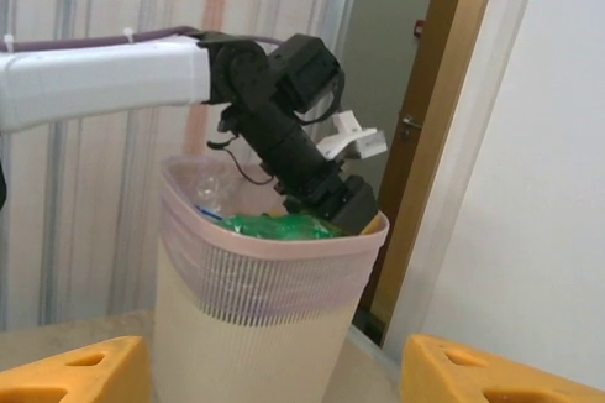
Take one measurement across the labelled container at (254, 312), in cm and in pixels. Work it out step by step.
Physical size ≈ 23.2 cm
Edges: (157, 291), (339, 351)
Size in pixels = √((339 − 157)² + (351 − 291)²) = 192 px
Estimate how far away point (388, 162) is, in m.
2.35
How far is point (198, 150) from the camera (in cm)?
86.4
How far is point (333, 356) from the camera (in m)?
0.59
